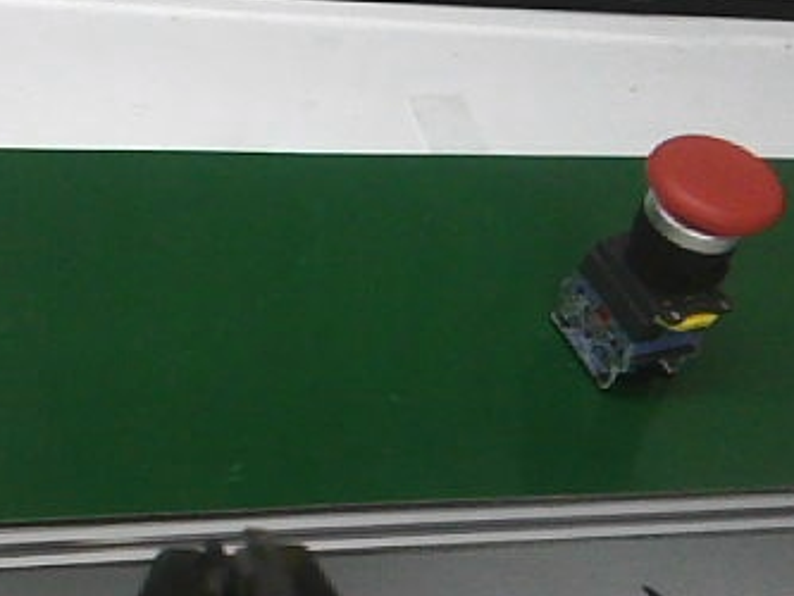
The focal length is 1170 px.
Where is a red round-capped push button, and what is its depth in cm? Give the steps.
Position in the image: (714, 187)
Opposite edges: (652, 187), (783, 187)
Apparent span = 783 - 652 = 131 px
Physical span ≈ 3.5 cm
Depth = focal length * physical span / apparent span = 1170 * 3.5 / 131 = 31.3 cm
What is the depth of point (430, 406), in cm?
35.2
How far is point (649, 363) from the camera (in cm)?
36.3
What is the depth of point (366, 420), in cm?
34.5
